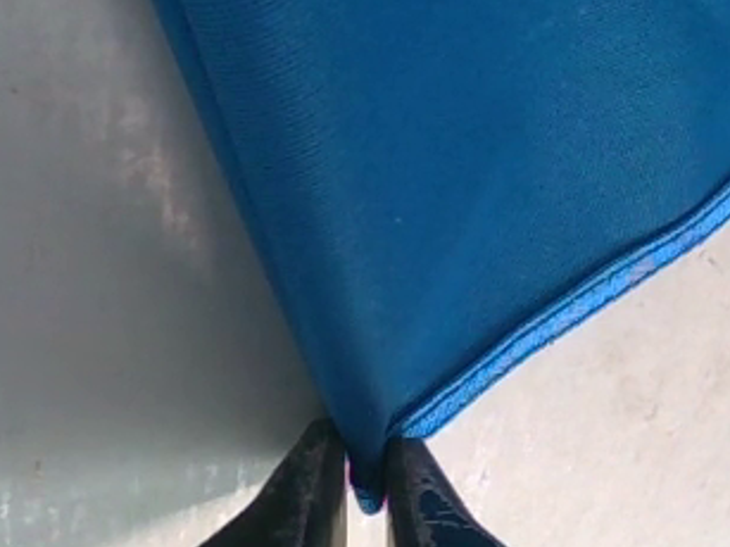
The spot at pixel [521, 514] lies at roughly 8 in from the camera.
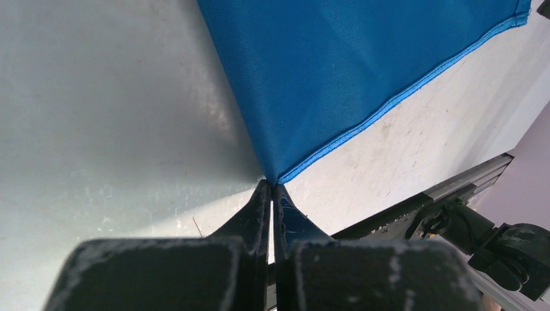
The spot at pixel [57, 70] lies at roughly 3 in from the camera.
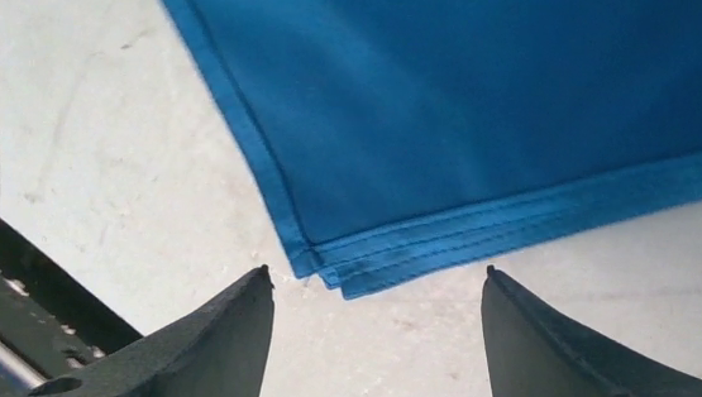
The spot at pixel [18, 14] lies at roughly 8 in from the camera.
